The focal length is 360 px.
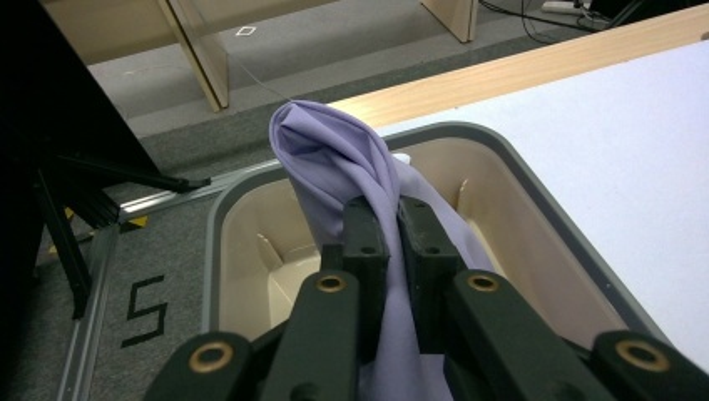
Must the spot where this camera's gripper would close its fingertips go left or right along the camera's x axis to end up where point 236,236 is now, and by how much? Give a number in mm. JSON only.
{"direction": "left", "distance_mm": 86}

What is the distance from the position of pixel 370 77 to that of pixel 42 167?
4.156ft

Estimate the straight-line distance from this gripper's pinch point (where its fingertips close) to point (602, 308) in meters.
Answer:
0.127

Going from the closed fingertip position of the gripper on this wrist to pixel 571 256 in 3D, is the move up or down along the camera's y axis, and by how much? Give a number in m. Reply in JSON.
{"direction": "down", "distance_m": 0.020}

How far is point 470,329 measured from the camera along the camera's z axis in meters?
0.063

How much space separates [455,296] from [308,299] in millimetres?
28

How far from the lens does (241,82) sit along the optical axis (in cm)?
183.0

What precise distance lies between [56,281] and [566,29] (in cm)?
226.9

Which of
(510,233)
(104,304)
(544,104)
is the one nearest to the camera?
(510,233)

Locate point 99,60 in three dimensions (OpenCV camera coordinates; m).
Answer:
(-0.996, -0.551, 1.409)

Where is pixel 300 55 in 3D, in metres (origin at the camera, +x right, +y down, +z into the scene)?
(-0.284, -0.774, 1.924)

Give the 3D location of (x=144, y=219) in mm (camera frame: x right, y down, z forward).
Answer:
(-746, 66, 1288)

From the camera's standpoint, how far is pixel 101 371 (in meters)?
0.958

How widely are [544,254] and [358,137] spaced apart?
14.3 centimetres

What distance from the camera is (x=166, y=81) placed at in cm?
194.9

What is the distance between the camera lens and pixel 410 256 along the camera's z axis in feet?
0.277

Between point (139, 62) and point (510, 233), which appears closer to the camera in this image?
point (510, 233)

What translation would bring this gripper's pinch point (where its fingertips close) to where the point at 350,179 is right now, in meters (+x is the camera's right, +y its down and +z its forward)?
(-0.011, -0.015, 0.007)

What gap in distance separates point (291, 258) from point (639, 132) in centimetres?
33.9

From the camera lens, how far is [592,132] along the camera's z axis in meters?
0.345

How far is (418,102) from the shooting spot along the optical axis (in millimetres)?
443

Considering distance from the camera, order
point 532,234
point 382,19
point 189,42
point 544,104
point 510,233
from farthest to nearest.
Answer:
point 382,19, point 189,42, point 544,104, point 510,233, point 532,234

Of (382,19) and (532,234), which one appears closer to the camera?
(532,234)

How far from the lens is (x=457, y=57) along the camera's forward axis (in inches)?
66.29

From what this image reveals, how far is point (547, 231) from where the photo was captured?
197 mm

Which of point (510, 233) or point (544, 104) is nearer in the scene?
point (510, 233)

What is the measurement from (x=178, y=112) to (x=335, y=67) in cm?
79.1
